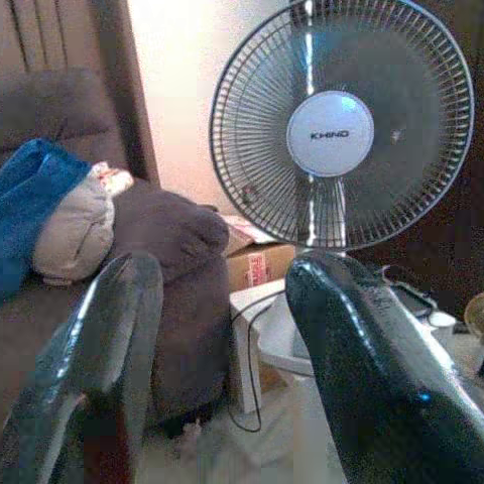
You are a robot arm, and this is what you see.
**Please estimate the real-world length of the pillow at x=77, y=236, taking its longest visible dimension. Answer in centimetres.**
24.1 cm.

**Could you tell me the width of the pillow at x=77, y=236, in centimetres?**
14.2 cm.

